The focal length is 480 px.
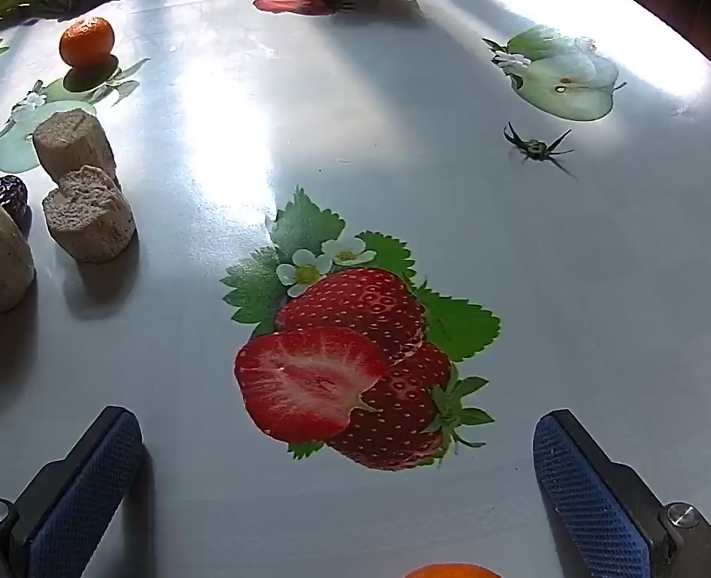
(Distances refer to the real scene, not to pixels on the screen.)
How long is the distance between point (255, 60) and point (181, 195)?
0.099 metres

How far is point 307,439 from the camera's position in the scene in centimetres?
11.1

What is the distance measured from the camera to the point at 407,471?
0.351ft

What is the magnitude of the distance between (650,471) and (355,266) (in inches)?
4.15

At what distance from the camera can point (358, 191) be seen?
0.159 meters

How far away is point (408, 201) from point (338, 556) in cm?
11.2

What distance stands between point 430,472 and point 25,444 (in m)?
0.109

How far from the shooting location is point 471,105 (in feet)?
0.636

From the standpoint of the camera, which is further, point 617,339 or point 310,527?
point 617,339

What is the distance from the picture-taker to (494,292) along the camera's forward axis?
137mm

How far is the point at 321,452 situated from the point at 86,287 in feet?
0.294

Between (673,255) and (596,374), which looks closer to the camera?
(596,374)

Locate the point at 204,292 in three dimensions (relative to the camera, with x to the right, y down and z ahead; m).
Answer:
(-0.044, 0.001, 0.134)

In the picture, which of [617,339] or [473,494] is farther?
[617,339]

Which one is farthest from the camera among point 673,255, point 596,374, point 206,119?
point 206,119

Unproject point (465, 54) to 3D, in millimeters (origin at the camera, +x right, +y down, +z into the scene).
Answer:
(59, -124, 224)

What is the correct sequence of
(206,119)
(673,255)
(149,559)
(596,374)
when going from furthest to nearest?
(206,119) → (673,255) → (596,374) → (149,559)

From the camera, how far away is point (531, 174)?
16.8 centimetres

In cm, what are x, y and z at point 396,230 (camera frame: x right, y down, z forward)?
(1.3, -1.9, 15.0)

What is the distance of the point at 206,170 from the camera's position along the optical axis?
6.45 inches

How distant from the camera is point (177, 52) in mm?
220

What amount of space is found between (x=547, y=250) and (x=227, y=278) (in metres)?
0.103

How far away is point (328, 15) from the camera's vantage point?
0.813 feet
